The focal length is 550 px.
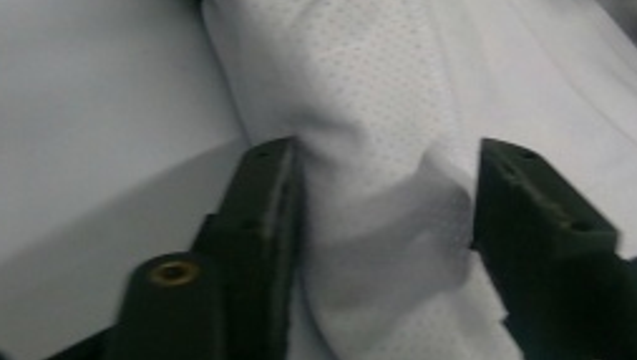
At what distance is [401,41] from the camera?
94 mm

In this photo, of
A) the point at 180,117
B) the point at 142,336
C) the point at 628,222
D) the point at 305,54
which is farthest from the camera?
the point at 628,222

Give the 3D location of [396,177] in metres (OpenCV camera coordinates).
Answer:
(0.013, -0.001, 0.091)

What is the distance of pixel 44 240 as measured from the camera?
9.0cm

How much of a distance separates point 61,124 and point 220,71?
0.113 feet

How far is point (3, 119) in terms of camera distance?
9.5cm

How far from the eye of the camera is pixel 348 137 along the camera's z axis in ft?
0.290

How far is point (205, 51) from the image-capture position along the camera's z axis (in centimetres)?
11.9

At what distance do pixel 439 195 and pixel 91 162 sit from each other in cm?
6.1

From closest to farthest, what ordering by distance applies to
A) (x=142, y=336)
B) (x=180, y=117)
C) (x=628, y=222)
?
(x=142, y=336) < (x=180, y=117) < (x=628, y=222)

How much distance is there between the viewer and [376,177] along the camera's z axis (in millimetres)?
90

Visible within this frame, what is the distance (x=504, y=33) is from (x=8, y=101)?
12.3 centimetres

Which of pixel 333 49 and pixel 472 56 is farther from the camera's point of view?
pixel 472 56

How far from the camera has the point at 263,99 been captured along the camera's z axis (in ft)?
0.306

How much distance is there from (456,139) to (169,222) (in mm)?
54

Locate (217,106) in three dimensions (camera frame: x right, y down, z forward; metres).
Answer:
(-0.021, -0.015, 0.115)

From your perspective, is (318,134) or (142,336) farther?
(318,134)

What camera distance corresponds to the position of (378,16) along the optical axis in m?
0.091

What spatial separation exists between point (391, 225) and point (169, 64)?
58 mm

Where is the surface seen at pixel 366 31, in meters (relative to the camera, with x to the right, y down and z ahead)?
(0.008, -0.025, 0.090)

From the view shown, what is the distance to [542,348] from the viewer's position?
0.239 feet

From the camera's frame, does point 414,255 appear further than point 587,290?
Yes
